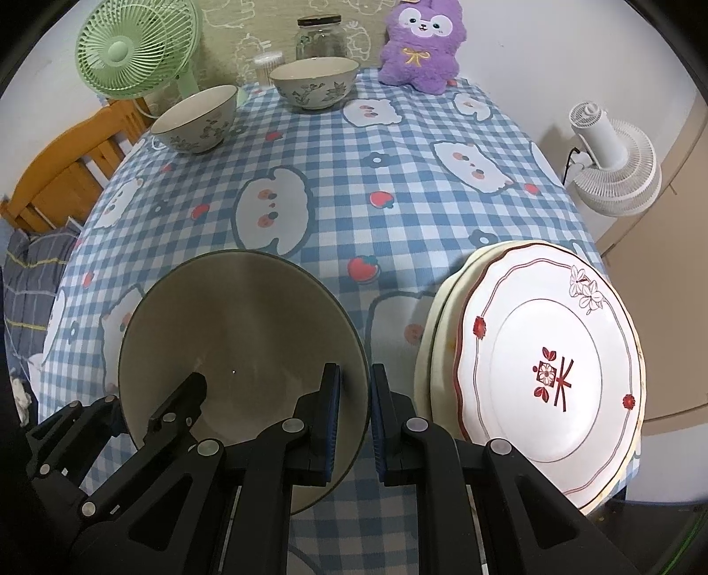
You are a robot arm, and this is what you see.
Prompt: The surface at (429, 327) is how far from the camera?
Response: 153 millimeters

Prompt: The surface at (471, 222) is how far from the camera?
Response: 228 millimeters

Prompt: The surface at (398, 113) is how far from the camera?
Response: 310 millimeters

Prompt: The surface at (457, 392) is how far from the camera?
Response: 116 millimeters

